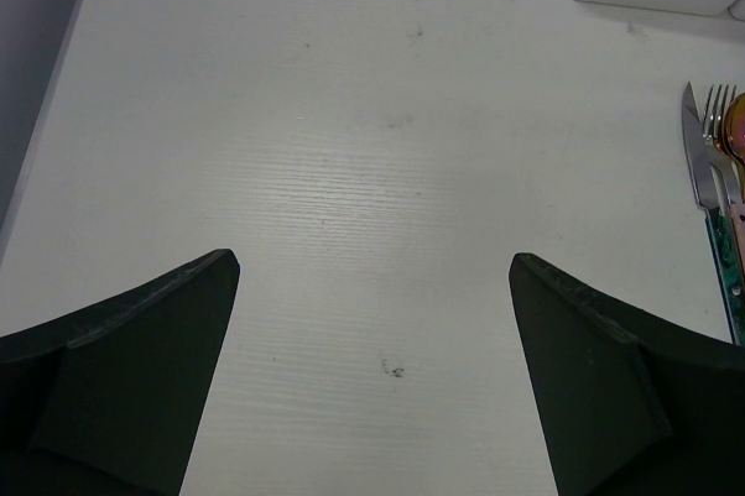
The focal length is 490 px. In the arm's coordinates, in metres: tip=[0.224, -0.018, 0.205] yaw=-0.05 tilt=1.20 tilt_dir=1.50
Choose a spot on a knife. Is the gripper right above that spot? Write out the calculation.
Knife: at (719, 226)
Going straight down, the gripper lands at: (366, 319)
Error right in the image ≈ 0.268 m
Error up in the image ≈ 0.069 m
Image right, in the arm's axes = (cos(yaw), sin(yaw)) = (cos(-0.05), sin(-0.05)) = (0.999, -0.050)
Image up, in the arm's axes = (-sin(yaw), cos(yaw)) = (0.050, 0.999)
Move = error right × image right + error up × image up = 0.268 × (0.999, -0.050) + 0.069 × (0.050, 0.999) = (0.271, 0.056) m
Goal = tip + move = (0.224, -0.018) + (0.271, 0.056) = (0.495, 0.038) m
Distance to move = √(0.271² + 0.056²) = 0.277 m
Lined up (within 0.02 m)? 0.277 ≥ 0.02, so no
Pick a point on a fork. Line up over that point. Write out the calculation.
Fork: at (715, 106)
Going straight down, the gripper lands at: (366, 319)
Error right in the image ≈ 0.286 m
Error up in the image ≈ 0.172 m
Image right, in the arm's axes = (cos(yaw), sin(yaw)) = (cos(-0.05), sin(-0.05)) = (0.999, -0.050)
Image up, in the arm's axes = (-sin(yaw), cos(yaw)) = (0.050, 0.999)
Move = error right × image right + error up × image up = 0.286 × (0.999, -0.050) + 0.172 × (0.050, 0.999) = (0.294, 0.158) m
Goal = tip + move = (0.224, -0.018) + (0.294, 0.158) = (0.518, 0.140) m
Distance to move = √(0.294² + 0.158²) = 0.334 m
Lined up to begin with (within 0.02 m)? 0.334 ≥ 0.02, so no
